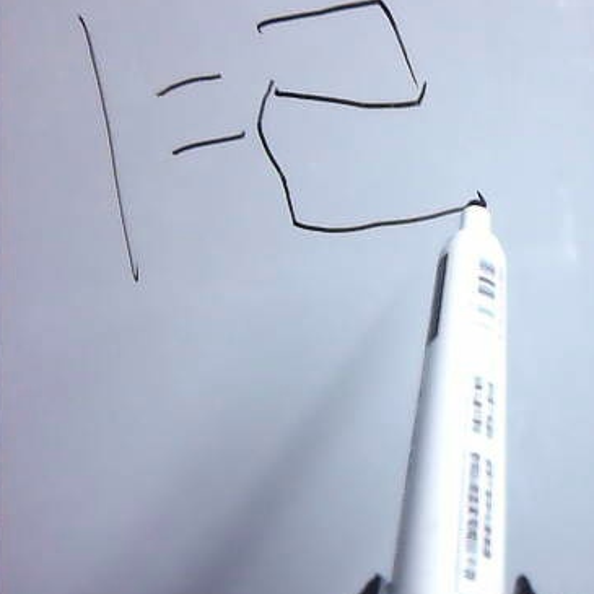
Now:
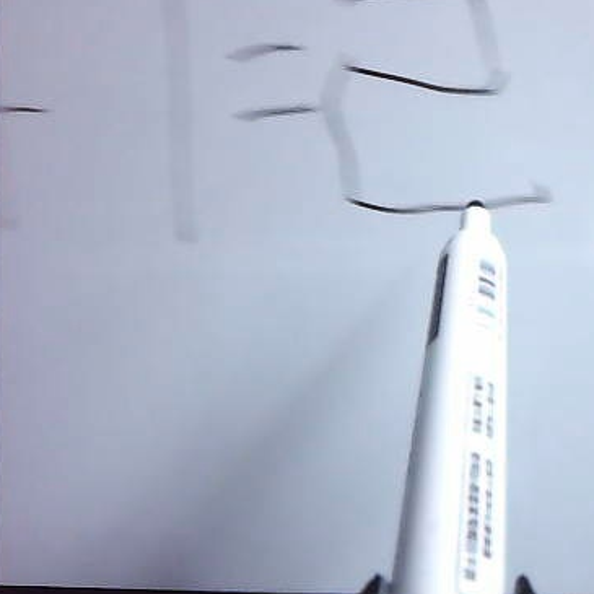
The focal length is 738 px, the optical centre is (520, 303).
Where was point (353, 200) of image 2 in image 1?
[299, 224]
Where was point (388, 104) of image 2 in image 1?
[318, 125]
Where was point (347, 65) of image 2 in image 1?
[271, 90]
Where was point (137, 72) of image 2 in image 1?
[64, 117]
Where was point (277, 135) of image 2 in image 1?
[211, 167]
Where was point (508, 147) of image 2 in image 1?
[443, 155]
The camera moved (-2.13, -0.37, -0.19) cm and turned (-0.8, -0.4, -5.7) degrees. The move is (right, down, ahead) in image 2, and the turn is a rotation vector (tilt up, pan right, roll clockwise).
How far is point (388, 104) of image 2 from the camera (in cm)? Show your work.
In image 1: (318, 125)
Lens distortion: small
Without the rotation = (318, 125) rotated by (0.8, 0.4, 5.7) degrees = (342, 95)
Shift in x = 342 − 388 = -46 px
Pixels from centre = 342 − 520 = -178 px
Depth = (focal length × move right − pixels from centre × move ahead) ÷ shift = (738 × (-2.13) − (-178) × (-0.19)) ÷ (-46) = (-1571.94 − 33.82) ÷ (-46) = -1605.76 ÷ (-46) = 34.9 cm
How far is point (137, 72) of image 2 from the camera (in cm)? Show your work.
In image 1: (64, 117)
Lens distortion: small
Without the rotation = (64, 117) rotated by (0.8, 0.4, 5.7) degrees = (90, 63)
Shift in x = 90 − 137 = -47 px
Pixels from centre = 90 − 520 = -430 px
Depth = (focal length × move right − pixels from centre × move ahead) ÷ shift = (738 × (-2.13) − (-430) × (-0.19)) ÷ (-47) = (-1571.94 − 81.7) ÷ (-47) = -1653.64 ÷ (-47) = 35.2 cm
